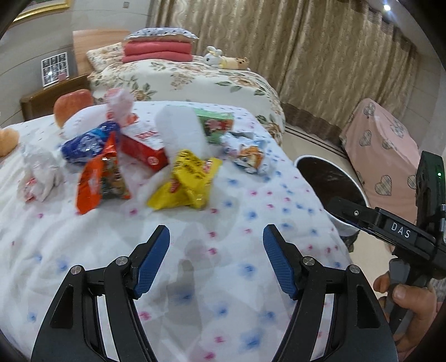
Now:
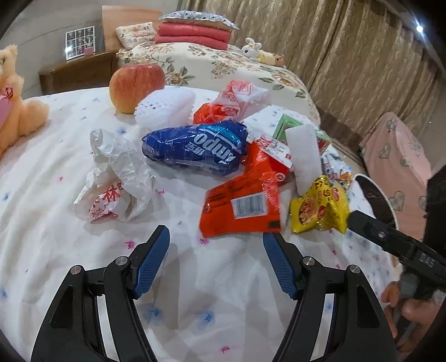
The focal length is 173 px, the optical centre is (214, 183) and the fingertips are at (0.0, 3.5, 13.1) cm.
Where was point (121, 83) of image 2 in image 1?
[58, 109]
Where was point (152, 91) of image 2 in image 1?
[76, 112]
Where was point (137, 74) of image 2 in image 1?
[67, 100]
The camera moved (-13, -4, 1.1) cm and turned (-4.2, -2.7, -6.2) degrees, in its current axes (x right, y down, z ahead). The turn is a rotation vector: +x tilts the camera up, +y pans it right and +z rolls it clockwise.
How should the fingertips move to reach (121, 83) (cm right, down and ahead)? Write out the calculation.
Match in image 1: (58, 109)
Lens distortion: too large to triangulate
Estimated depth ≈ 18.3 cm
Right of the camera ≈ -12.9 cm
Down from the camera ≈ -13.7 cm
From the fingertips = (right, down, depth) - fingertips = (-12.9, -13.7, 18.3) - (0.0, 3.5, 13.1) = (-12.9, -17.2, 5.2) cm
Between the fingers? no
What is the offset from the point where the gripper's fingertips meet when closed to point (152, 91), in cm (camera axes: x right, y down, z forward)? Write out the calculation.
Match in image 1: (76, 112)
Lens distortion: too large to triangulate
Estimated depth ≈ 20.9 cm
Right of the camera ≈ -8.8 cm
Down from the camera ≈ -13.1 cm
From the fingertips = (right, down, depth) - fingertips = (-8.8, -13.1, 20.9) - (0.0, 3.5, 13.1) = (-8.8, -16.6, 7.8) cm
Between the fingers? no
